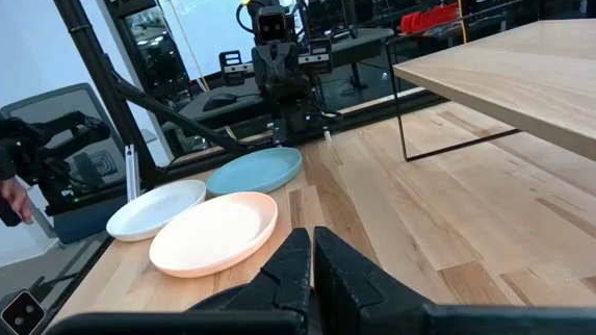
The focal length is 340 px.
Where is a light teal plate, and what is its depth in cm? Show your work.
Location: (263, 169)
Edges: (207, 188), (301, 160)
Size in the image = √((301 − 207)² + (188 − 160)²) = 98 px
Physical size ≈ 18.4 cm
Distance = focal length × physical size / size in the image = 340 × 18.4 / 98 = 63.8 cm
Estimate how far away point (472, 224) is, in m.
0.354
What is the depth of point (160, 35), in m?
3.386
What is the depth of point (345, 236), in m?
0.401
